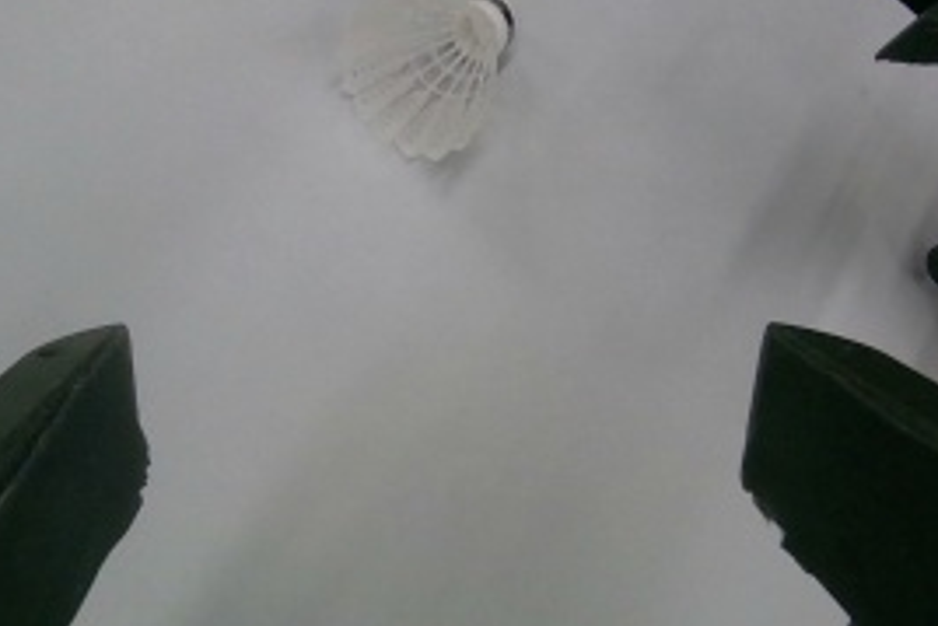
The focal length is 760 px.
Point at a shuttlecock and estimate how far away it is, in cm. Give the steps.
Position in the image: (432, 64)
Endpoints: (345, 37), (492, 92)
Span in pixels = √((492 - 345)² + (92 - 37)²) = 157 px
Actual span ≈ 6.5 cm
Depth = focal length × actual span / span in pixels = 760 × 6.5 / 157 = 31.5 cm
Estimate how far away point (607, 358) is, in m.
0.292
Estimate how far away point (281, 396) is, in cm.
25.1
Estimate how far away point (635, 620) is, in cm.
26.0
